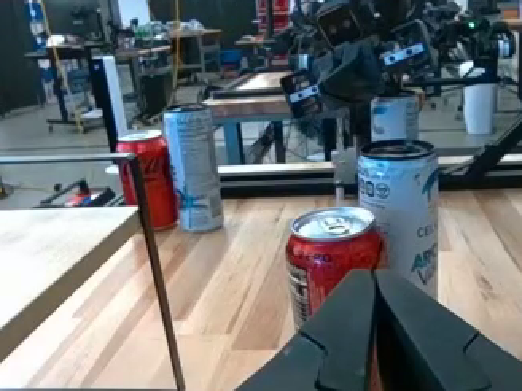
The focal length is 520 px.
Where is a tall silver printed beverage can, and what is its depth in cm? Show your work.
Pixel: (186, 118)
Opposite edges: (186, 106), (200, 231)
Size in the image = √((200 − 186)² + (231 − 106)²) = 126 px
Physical size ≈ 15.7 cm
Distance from the camera = focal length × physical size ÷ size in the image = 520 × 15.7 ÷ 126 = 64.8 cm
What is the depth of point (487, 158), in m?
0.735
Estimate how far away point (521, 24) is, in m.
3.552
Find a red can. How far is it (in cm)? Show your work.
Pixel: (335, 245)
Opposite edges: (288, 270), (383, 257)
Size in the image = √((383 − 288)² + (270 − 257)²) = 96 px
Physical size ≈ 5.9 cm
Distance from the camera = focal length × physical size ÷ size in the image = 520 × 5.9 ÷ 96 = 32.0 cm
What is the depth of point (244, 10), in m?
5.056
